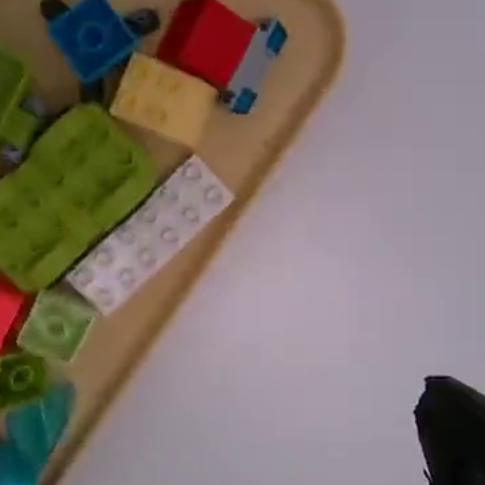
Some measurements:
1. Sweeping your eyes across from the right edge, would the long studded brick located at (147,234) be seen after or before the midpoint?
After
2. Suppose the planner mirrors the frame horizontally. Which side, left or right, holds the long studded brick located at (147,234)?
Right
